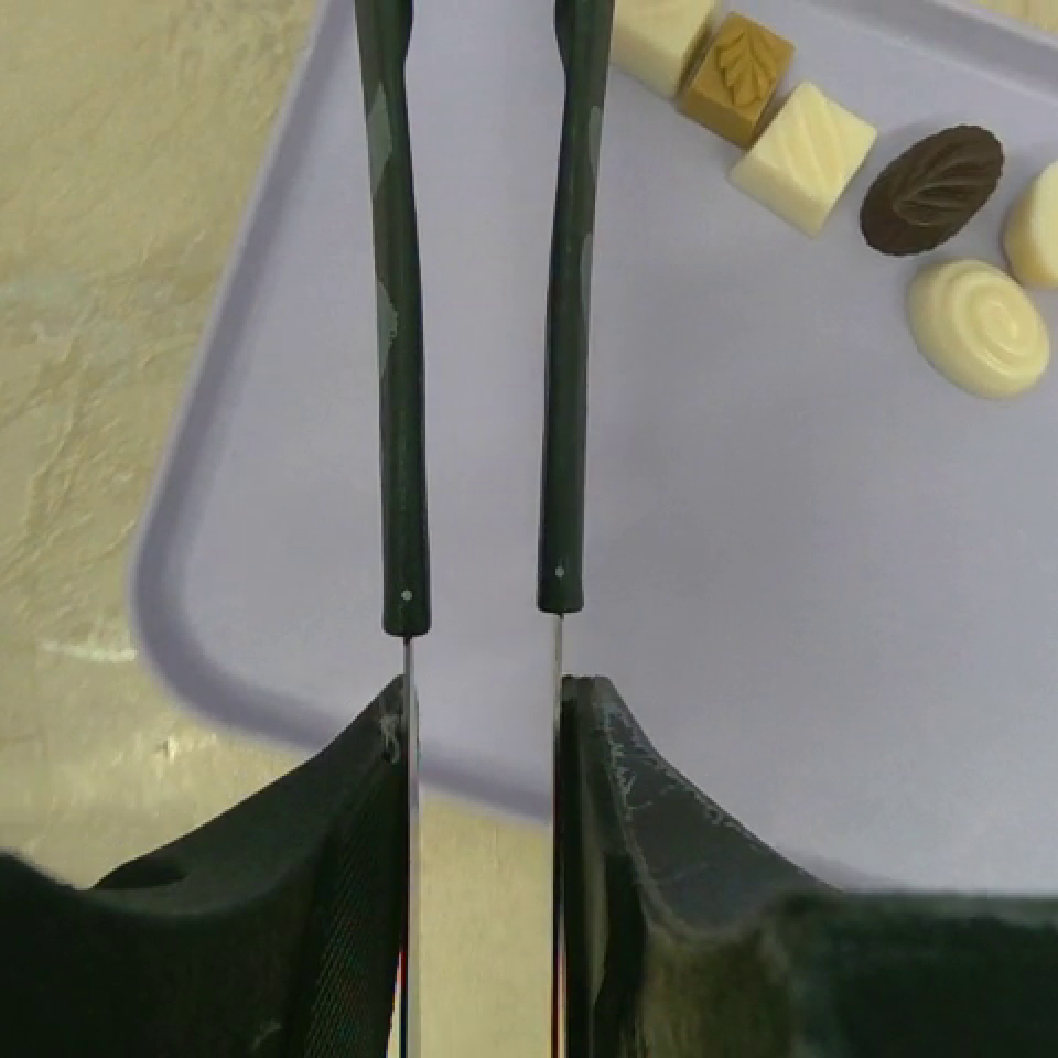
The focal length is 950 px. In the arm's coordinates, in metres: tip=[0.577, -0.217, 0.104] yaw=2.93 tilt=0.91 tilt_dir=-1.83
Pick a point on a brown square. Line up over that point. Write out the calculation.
Brown square: at (743, 60)
Going straight down, the gripper lands at: (503, 669)
Error right in the image ≈ 0.054 m
Error up in the image ≈ 0.143 m
Image right, in the arm's axes = (cos(yaw), sin(yaw)) = (cos(2.93), sin(2.93)) = (-0.978, 0.210)
Image up, in the arm's axes = (-sin(yaw), cos(yaw)) = (-0.210, -0.978)
Move = error right × image right + error up × image up = 0.054 × (-0.978, 0.210) + 0.143 × (-0.210, -0.978) = (-0.083, -0.129) m
Target = tip + move = (0.577, -0.217) + (-0.083, -0.129) = (0.494, -0.346) m
Distance to move = √((-0.083)² + (-0.129)²) = 0.153 m
Lined up before moving (within 0.02 m)? 0.153 ≥ 0.02, so no
